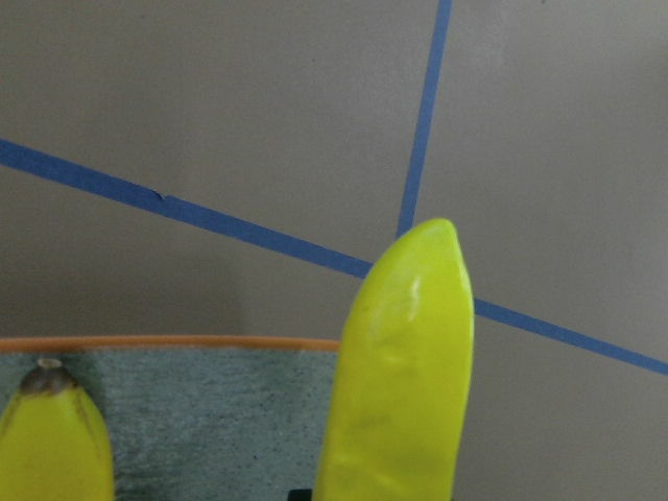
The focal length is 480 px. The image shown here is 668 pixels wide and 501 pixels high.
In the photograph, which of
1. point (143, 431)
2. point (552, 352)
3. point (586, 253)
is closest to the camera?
point (143, 431)

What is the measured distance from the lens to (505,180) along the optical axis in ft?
1.096

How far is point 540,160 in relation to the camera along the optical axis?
1.161 feet

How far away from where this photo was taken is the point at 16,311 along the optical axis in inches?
7.56

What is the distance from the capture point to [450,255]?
0.467 ft

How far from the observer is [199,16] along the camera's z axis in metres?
0.241

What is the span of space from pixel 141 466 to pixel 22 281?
89 mm

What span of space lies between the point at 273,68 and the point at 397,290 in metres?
0.172

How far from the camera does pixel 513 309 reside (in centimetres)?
32.5

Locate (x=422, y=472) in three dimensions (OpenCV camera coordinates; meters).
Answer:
(0.023, 0.058, 0.127)

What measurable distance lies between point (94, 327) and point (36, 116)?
0.092m

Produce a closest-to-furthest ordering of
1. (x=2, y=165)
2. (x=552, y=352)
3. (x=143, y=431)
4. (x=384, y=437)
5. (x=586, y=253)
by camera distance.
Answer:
1. (x=384, y=437)
2. (x=143, y=431)
3. (x=2, y=165)
4. (x=552, y=352)
5. (x=586, y=253)

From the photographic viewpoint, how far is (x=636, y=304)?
1.291ft

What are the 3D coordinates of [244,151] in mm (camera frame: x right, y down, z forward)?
(-45, -51, 245)

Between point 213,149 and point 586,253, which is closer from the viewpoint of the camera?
point 213,149

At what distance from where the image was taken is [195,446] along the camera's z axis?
0.583ft

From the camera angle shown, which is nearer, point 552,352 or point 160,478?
point 160,478

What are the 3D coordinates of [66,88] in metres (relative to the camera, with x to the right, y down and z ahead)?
(-0.116, -0.071, 0.209)

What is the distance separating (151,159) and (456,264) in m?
0.152

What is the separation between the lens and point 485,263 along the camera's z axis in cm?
31.7

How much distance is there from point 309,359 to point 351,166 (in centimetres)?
12.8

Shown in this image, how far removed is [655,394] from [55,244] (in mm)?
442
